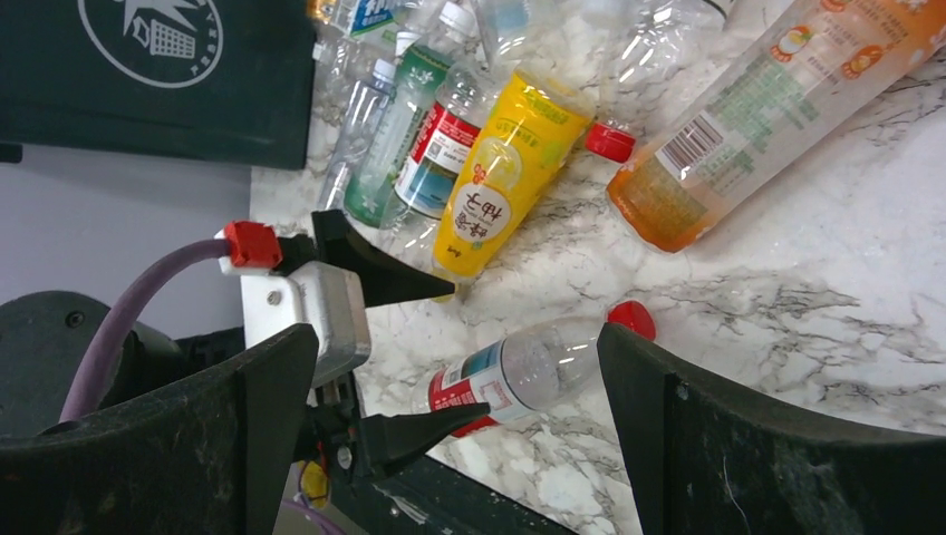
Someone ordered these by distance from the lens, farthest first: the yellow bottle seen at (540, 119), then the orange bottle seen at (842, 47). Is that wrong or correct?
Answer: correct
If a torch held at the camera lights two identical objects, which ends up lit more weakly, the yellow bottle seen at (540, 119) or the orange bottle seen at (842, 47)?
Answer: the yellow bottle
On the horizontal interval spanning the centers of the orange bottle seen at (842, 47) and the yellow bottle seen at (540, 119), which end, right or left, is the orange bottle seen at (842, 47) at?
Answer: right
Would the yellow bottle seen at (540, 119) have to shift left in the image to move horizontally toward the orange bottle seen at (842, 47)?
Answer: no
